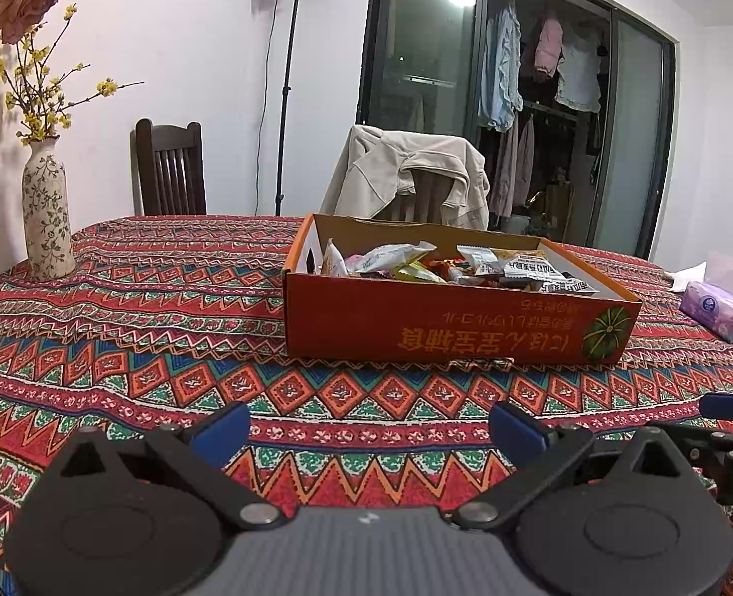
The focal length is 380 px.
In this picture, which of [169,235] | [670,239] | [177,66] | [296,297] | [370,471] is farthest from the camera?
[670,239]

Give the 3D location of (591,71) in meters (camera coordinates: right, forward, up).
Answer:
(1.914, 2.358, 1.969)

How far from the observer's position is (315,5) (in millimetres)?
1510

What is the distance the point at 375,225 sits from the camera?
0.477 metres

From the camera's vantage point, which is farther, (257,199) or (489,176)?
(489,176)

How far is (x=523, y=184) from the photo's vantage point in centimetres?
314.1

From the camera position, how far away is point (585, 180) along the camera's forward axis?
10.825 feet

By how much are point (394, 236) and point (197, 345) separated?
0.943 ft

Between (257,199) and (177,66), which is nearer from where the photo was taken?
(177,66)

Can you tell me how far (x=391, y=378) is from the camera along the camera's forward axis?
0.906 ft

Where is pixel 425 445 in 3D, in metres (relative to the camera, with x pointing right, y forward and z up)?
(0.036, 0.215, -0.090)

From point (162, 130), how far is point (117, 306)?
0.724 metres

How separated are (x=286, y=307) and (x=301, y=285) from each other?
0.023 meters

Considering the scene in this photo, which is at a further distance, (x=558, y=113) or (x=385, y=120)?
(x=558, y=113)

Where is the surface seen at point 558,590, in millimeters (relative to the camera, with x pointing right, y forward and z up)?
(27, 35, -40)

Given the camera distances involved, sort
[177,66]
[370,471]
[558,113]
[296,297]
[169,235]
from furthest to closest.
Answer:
[558,113]
[177,66]
[169,235]
[296,297]
[370,471]

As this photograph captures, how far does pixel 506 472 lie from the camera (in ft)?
0.639

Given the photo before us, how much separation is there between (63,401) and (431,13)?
7.921 feet

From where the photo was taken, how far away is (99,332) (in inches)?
10.90

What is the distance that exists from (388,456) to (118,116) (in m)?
0.890

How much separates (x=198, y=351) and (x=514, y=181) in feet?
11.051

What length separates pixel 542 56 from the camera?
214.2cm

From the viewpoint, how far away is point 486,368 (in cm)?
30.0
